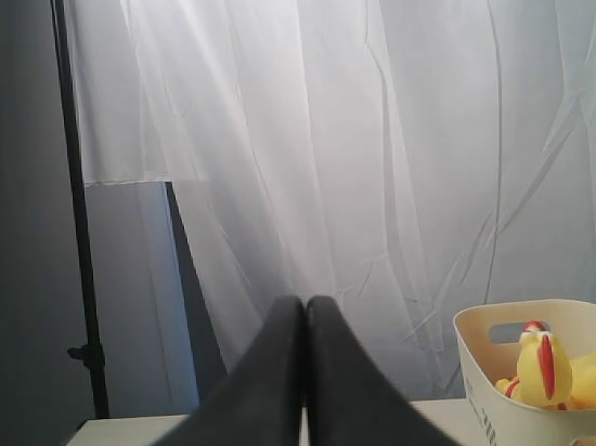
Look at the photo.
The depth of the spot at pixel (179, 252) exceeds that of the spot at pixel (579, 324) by 442 millimeters.
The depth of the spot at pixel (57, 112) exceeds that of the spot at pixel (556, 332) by 344 millimeters.
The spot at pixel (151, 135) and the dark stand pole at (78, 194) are 169 millimeters apart.
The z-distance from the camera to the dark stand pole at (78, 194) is 880 millimeters.
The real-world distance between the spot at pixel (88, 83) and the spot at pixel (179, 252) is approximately 369 millimeters.
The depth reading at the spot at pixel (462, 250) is 852 millimeters.
